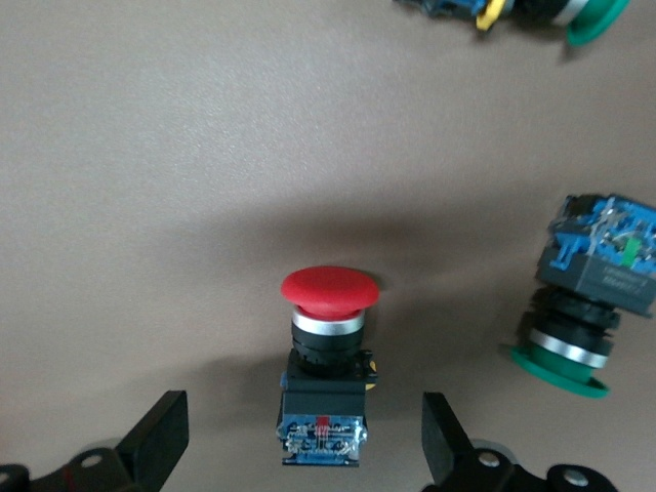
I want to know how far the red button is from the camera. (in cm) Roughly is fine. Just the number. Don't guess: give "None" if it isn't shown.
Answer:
15
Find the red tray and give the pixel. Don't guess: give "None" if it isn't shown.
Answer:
None
